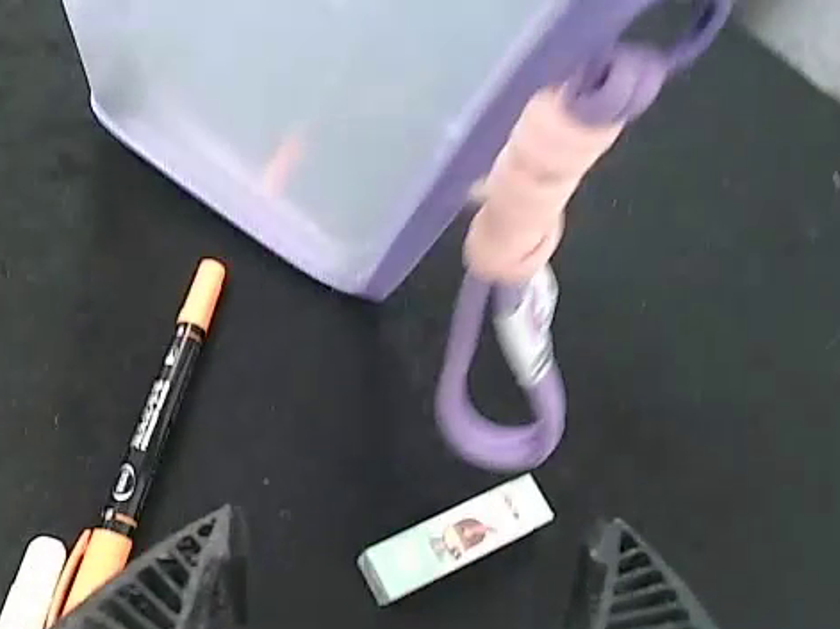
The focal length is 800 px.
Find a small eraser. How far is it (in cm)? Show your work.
Pixel: (448, 542)
Opposite edges: (366, 582), (542, 494)
Apparent span = sqrt((542 - 366)**2 + (582 - 494)**2) = 197 px
True span ~ 6.4 cm
Distance from the camera = focal length * true span / apparent span = 800 * 6.4 / 197 = 26.0 cm
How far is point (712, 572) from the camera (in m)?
0.26
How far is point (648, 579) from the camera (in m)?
0.11
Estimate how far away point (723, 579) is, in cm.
26.2
